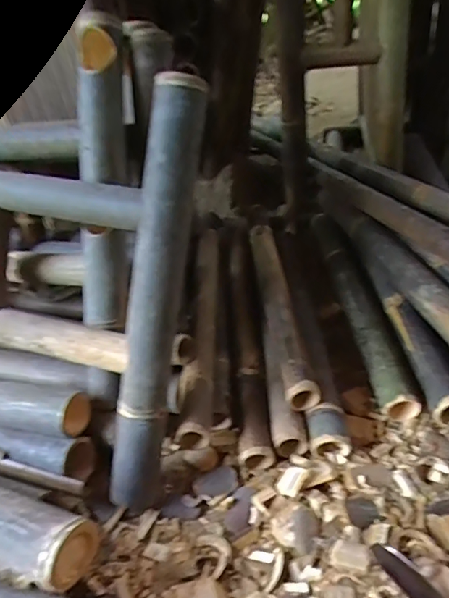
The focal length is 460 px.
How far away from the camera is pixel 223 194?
139.8cm

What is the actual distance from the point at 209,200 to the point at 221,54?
414 mm

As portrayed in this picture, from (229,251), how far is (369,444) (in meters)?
0.592

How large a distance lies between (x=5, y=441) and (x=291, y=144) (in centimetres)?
92.6

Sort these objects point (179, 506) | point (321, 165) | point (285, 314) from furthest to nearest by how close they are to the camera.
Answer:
point (321, 165)
point (285, 314)
point (179, 506)

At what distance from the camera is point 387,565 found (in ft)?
1.682

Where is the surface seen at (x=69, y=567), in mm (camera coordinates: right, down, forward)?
(-185, 322, 548)

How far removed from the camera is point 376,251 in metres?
0.939

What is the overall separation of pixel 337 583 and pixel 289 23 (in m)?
1.095

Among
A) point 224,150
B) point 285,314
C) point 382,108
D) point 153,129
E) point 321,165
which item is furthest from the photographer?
point 224,150

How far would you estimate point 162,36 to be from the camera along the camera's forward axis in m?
0.720

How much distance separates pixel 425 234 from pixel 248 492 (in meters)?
0.583

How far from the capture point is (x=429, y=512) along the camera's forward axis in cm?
65.0

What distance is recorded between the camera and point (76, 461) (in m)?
0.765

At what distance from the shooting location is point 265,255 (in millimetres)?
1060

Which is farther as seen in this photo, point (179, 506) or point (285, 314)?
point (285, 314)

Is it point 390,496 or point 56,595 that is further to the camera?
point 390,496

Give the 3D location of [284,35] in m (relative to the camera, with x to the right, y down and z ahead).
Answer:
(0.138, -0.608, 1.056)

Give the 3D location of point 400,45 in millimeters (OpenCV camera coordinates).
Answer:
(376, -541, 977)

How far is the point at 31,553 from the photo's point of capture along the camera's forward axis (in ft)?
1.759

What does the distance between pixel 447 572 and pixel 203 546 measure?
1.036 ft

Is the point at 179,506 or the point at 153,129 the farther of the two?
the point at 179,506

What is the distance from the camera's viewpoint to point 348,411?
2.621 ft
